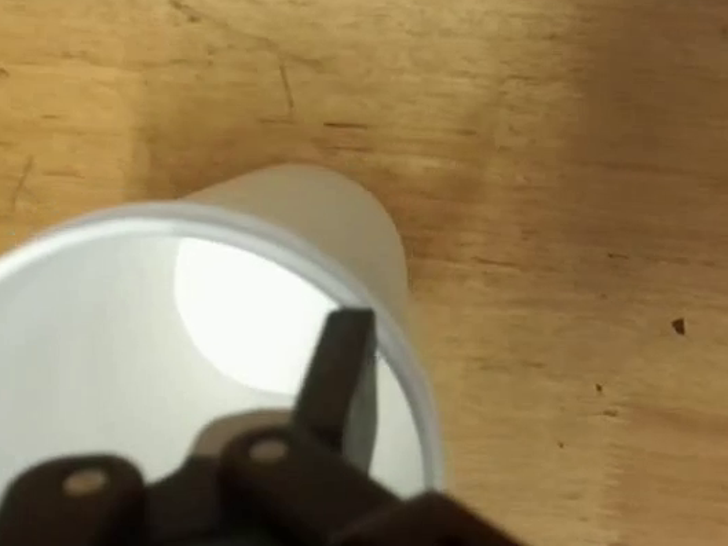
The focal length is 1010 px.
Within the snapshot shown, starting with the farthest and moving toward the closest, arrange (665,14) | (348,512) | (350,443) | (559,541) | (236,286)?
(559,541) > (236,286) > (665,14) > (350,443) > (348,512)

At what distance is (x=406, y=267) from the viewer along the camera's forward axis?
0.275 m

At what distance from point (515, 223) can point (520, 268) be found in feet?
0.042

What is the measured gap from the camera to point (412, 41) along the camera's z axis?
256 mm

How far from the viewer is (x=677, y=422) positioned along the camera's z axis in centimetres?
27.7

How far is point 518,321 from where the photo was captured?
0.275m

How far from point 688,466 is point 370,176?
0.397ft

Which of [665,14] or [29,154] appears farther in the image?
[29,154]

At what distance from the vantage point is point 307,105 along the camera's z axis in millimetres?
265

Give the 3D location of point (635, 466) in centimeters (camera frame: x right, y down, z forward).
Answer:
(7.7, 5.5, 28.3)

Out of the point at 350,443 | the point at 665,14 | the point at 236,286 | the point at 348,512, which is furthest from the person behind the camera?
the point at 236,286

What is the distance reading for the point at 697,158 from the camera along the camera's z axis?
254 millimetres

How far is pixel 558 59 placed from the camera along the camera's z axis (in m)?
0.251

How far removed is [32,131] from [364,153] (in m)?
0.090

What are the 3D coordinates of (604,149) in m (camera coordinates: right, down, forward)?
(0.063, -0.032, 0.257)

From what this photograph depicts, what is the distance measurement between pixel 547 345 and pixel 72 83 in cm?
14.6

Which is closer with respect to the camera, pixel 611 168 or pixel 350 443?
pixel 350 443

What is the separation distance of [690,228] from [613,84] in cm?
4.4

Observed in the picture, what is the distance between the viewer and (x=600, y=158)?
0.845 ft

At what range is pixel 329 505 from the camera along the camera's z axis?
0.347 ft

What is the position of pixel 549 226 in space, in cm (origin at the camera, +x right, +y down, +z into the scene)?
(5.0, -1.2, 26.5)

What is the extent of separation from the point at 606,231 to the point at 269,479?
0.564ft

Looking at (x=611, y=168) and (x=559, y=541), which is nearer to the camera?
(x=611, y=168)
